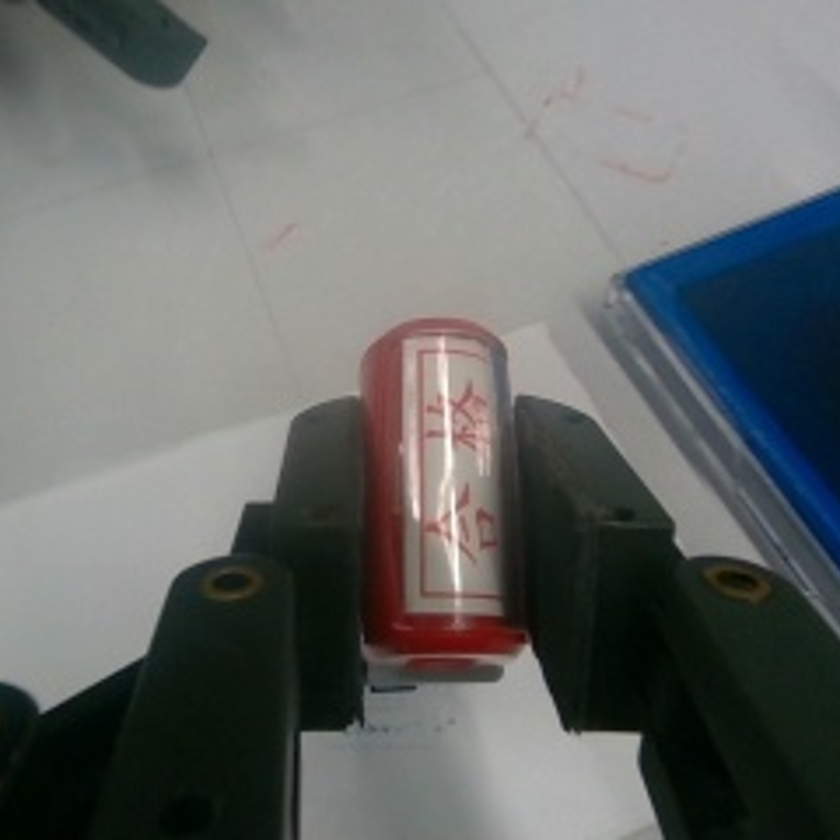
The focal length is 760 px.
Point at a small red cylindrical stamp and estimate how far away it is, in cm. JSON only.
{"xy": [446, 635], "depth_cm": 8.4}
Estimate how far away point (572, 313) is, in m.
0.195
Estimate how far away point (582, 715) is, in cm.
7.7
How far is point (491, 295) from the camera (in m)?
0.199
